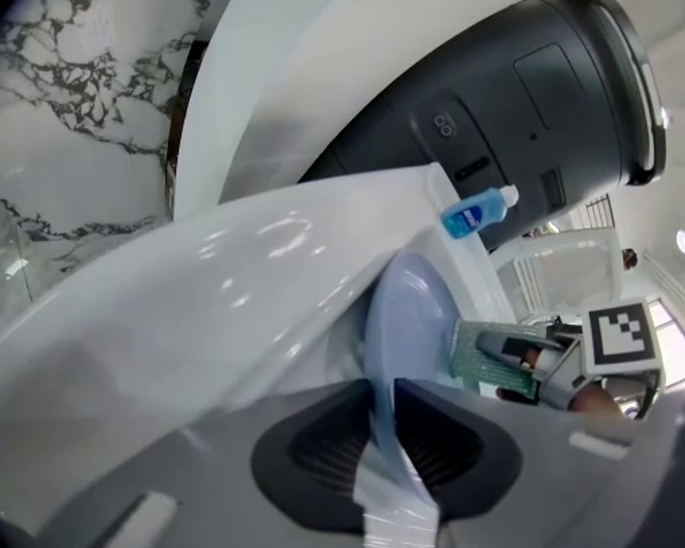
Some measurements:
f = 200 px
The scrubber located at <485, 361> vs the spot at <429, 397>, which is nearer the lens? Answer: spot at <429, 397>
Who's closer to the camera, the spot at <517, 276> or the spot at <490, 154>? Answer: spot at <490, 154>
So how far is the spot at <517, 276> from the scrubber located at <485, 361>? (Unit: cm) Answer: 64.0
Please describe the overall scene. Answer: The photo is a wide-angle view of a glossy white basin, with a gripper holding a bluish dish in the foreground. A second gripper-like device bearing a printed marker presses a green scrubbing pad toward the dish. A bottle of blue liquid rests on the basin's edge, with a large dark appliance or container and a marble-patterned surface beyond.
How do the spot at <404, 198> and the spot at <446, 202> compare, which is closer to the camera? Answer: spot at <404, 198>
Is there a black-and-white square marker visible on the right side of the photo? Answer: Yes, a black-and-white square marker is visible on the right side.
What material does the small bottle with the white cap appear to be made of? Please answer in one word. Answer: Plastic.
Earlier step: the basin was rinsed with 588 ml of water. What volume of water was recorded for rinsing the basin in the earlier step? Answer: The recorded volume of water was 588 ml.
